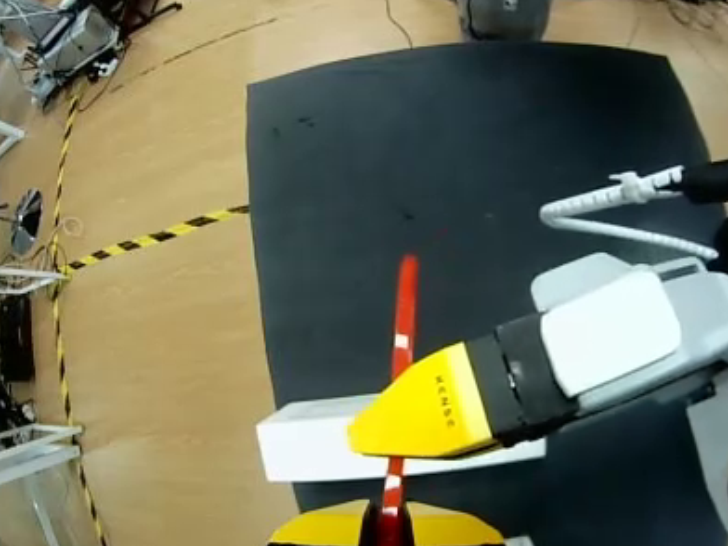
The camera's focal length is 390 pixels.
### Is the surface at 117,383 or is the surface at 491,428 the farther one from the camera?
surface at 117,383

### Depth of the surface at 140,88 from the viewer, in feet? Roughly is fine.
5

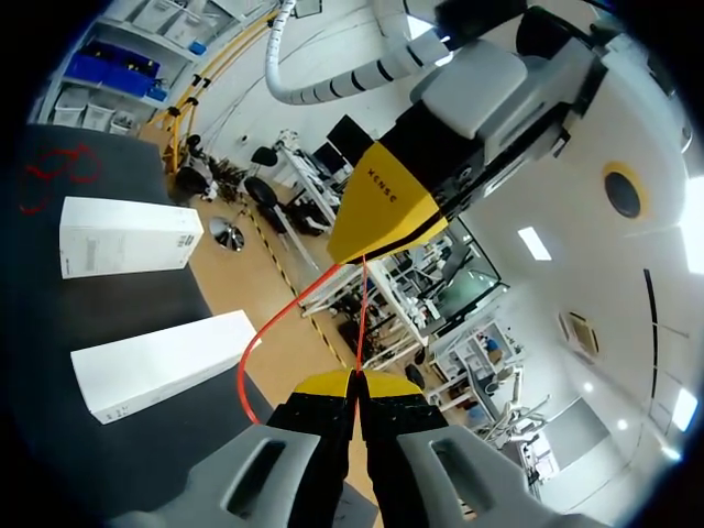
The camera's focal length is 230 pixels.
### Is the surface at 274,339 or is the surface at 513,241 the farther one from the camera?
surface at 513,241

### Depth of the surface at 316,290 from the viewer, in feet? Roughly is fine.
7

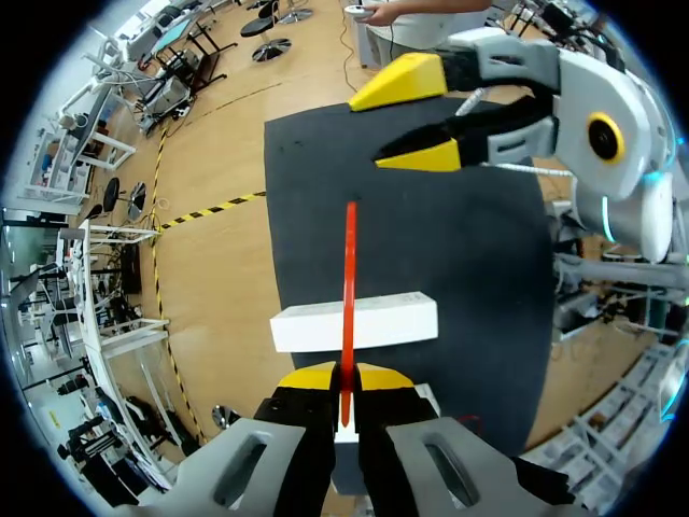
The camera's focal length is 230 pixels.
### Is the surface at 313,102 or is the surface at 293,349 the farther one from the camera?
surface at 313,102

